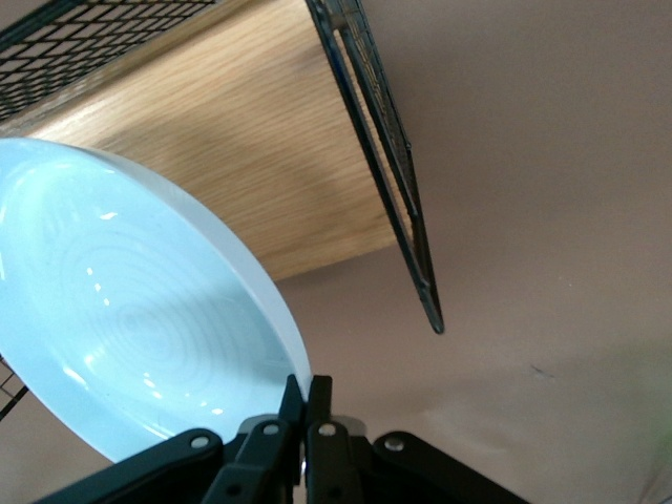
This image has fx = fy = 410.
1. What distance separates the spot at pixel (303, 414) from the camera in millimetres? No need to be exact. Digits only.
130
2. Given the spot at pixel (68, 110) and the spot at pixel (488, 356), return the one farther from the camera.
spot at pixel (488, 356)
3. Which lies at the greater depth: the spot at pixel (191, 167) or the spot at pixel (232, 423)?
spot at pixel (191, 167)
4. In this picture, how far from the camera is the spot at pixel (410, 76) in millimetres? No need to be exact. Digits only.
345
5. So how far away from us is the spot at pixel (537, 114) in this picture in millimetres? No need to be exact. Digits only.
352
